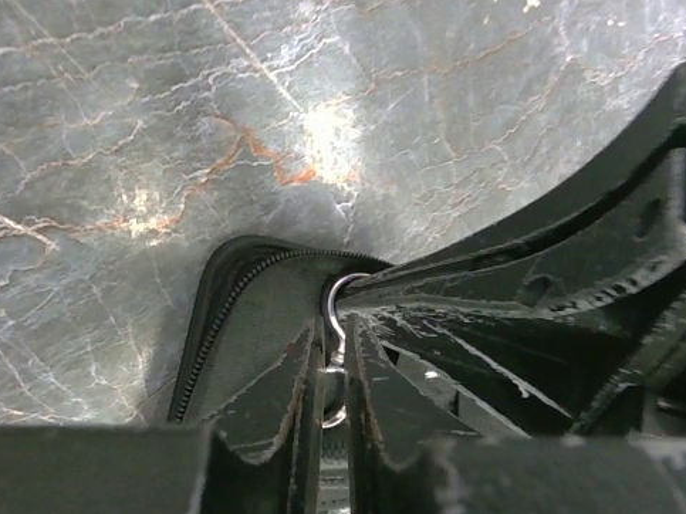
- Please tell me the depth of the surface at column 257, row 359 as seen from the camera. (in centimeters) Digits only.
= 17.8
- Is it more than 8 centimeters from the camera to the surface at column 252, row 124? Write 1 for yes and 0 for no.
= 1
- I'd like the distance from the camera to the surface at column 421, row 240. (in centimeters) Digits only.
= 22.1
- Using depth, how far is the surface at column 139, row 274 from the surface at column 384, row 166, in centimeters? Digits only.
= 9.4
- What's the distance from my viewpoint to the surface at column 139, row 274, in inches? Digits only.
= 6.1
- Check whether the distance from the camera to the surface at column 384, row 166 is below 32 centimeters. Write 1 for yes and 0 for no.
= 1
